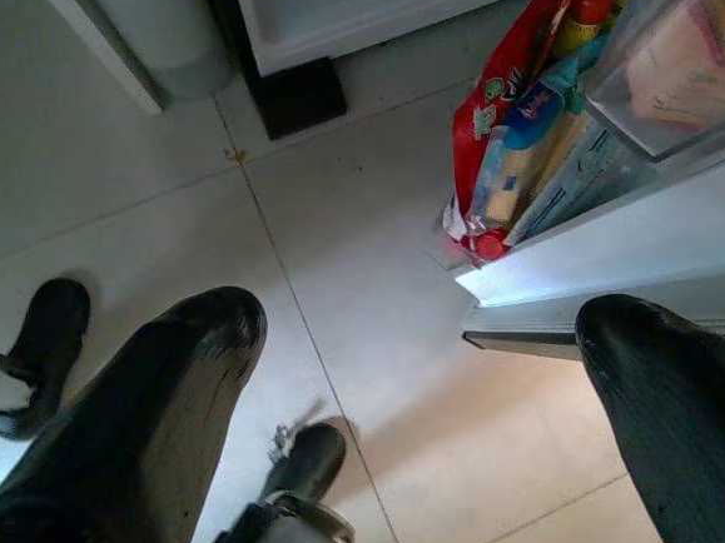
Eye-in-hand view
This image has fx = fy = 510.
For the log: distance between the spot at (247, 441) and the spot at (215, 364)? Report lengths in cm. 60.6 cm
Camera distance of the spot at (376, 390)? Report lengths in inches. 25.9 in
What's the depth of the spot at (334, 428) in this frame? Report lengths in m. 0.651 m
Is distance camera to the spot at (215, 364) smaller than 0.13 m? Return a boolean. true
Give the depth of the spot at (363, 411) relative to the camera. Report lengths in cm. 65.4 cm
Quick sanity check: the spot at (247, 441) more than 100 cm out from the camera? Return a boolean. false
